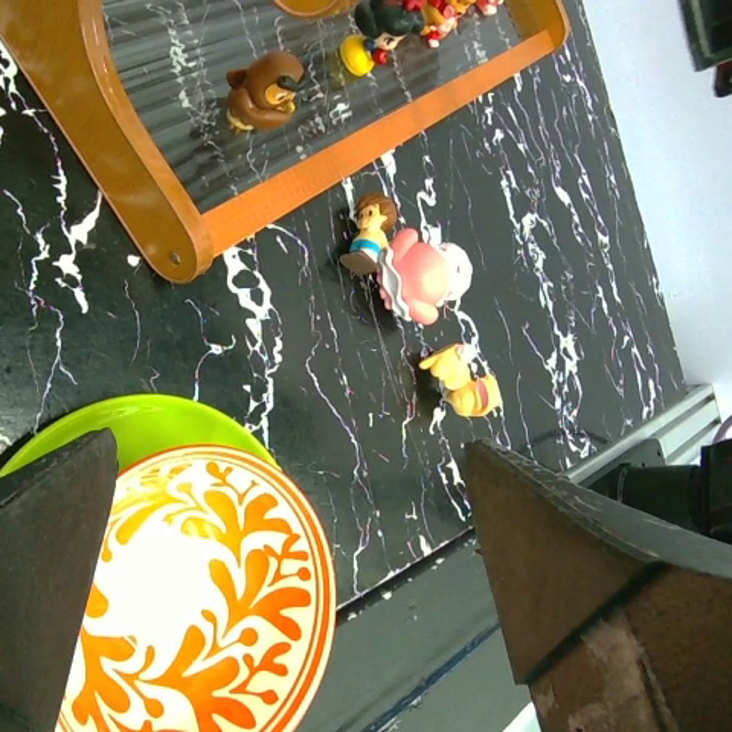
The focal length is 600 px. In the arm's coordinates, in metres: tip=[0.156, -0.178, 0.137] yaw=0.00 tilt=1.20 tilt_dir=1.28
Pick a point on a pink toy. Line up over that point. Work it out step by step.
Pink toy: at (423, 275)
Spot straight below the gripper: (169, 464)
Error right in the image: about 0.171 m
Error up in the image: about 0.125 m
Image right, in the arm's axes = (cos(yaw), sin(yaw)) = (cos(0.00), sin(0.00)) = (1.000, 0.000)
Image up, in the arm's axes = (-sin(yaw), cos(yaw)) = (0.000, 1.000)
Move = error right * image right + error up * image up = 0.171 * (1.000, 0.000) + 0.125 * (0.000, 1.000) = (0.171, 0.125) m
Target = tip + move = (0.156, -0.178) + (0.171, 0.125) = (0.327, -0.053) m
Distance to move = sqrt(0.171^2 + 0.125^2) = 0.212 m
Lined up already (within 0.02 m)? 0.212 >= 0.02, so no
